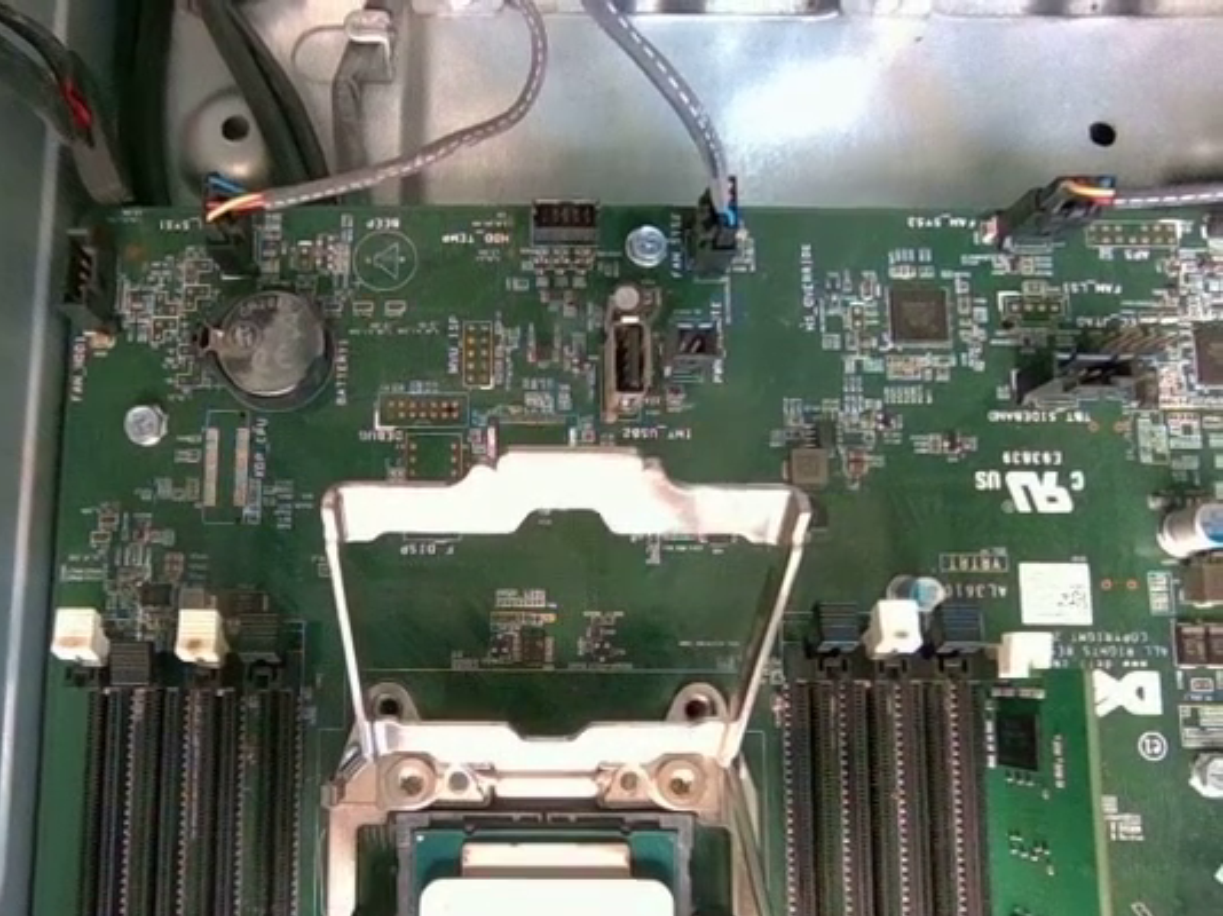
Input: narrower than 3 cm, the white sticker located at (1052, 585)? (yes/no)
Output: Yes.
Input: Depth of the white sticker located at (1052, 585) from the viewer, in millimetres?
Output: 165 mm.
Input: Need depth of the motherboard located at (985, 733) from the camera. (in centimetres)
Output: 15.5 cm.
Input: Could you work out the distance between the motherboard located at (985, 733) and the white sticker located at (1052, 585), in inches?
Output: 1.3 in.
